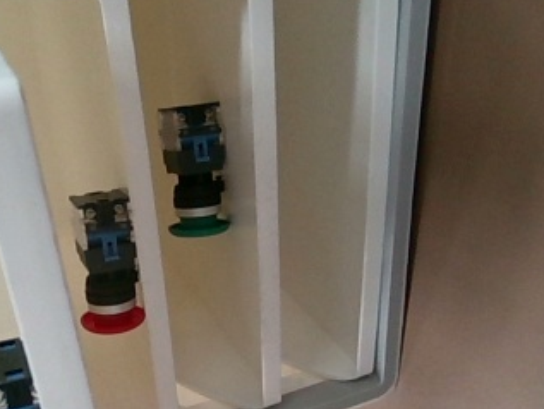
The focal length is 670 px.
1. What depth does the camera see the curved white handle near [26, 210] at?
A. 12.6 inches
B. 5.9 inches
B. 5.9 inches
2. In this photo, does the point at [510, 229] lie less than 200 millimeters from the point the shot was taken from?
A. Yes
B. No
B. No
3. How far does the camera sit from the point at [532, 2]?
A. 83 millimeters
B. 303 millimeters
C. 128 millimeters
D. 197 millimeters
B. 303 millimeters
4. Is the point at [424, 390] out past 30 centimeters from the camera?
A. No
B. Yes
B. Yes
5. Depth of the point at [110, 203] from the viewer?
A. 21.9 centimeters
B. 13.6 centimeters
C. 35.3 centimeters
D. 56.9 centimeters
C. 35.3 centimeters
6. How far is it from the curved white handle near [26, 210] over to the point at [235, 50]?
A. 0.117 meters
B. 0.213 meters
B. 0.213 meters
